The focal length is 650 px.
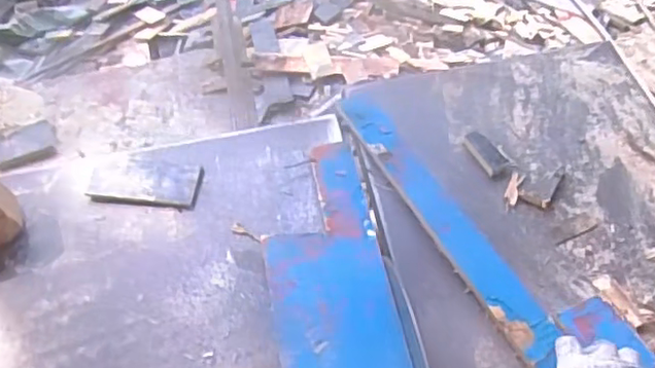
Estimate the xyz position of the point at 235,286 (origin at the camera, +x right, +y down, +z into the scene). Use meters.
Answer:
(-0.101, 0.112, 0.711)

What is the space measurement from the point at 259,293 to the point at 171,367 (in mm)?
116

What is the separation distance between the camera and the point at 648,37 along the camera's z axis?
1906 millimetres

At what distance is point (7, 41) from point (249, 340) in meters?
1.810

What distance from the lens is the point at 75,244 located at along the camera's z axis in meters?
0.755

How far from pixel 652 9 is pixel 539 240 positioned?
156.8 cm

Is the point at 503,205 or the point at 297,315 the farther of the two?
the point at 503,205

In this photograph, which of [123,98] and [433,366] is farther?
[123,98]

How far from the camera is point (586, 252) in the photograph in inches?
28.13

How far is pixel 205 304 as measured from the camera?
70.0cm

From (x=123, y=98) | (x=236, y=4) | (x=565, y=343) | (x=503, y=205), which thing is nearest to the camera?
(x=565, y=343)

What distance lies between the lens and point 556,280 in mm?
697

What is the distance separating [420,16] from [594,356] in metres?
1.446

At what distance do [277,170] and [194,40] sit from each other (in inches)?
51.04

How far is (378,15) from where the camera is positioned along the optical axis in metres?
1.804

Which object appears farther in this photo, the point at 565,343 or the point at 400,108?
the point at 400,108

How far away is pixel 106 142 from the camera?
3.134 feet

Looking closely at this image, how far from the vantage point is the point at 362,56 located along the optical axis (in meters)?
1.605

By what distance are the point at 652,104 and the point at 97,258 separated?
1514 mm

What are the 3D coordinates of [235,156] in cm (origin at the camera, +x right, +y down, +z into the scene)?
(-11.6, -3.4, 81.4)

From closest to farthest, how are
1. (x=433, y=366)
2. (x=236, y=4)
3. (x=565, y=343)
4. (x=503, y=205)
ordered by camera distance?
(x=565, y=343), (x=433, y=366), (x=503, y=205), (x=236, y=4)

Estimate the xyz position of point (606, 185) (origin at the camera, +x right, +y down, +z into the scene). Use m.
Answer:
(0.328, 0.002, 0.764)

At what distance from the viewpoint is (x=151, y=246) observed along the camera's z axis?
2.448 ft
